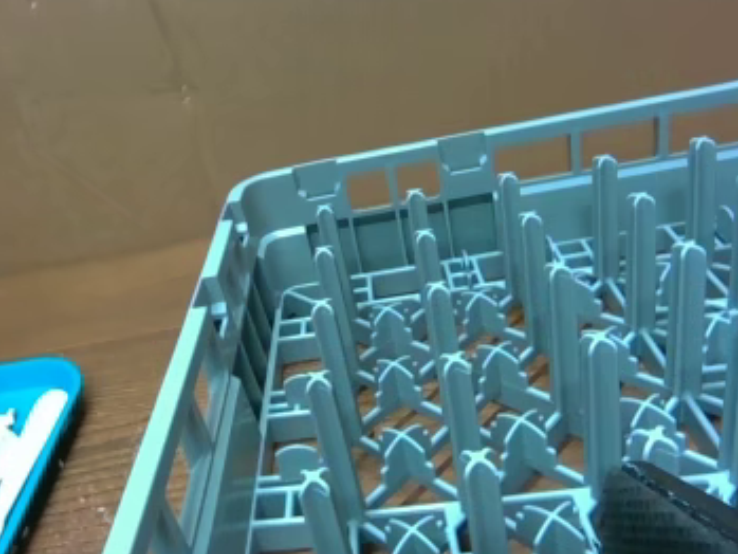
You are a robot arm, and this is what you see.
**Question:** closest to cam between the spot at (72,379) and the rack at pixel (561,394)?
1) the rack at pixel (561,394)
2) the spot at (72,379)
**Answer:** 1) the rack at pixel (561,394)

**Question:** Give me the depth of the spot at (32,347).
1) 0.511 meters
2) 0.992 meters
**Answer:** 1) 0.511 meters

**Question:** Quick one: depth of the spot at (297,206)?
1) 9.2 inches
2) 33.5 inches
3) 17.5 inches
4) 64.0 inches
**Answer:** 3) 17.5 inches

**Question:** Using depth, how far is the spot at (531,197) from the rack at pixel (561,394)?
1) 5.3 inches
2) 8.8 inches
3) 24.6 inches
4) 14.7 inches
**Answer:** 1) 5.3 inches

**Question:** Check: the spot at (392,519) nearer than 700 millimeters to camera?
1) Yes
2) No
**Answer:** 1) Yes

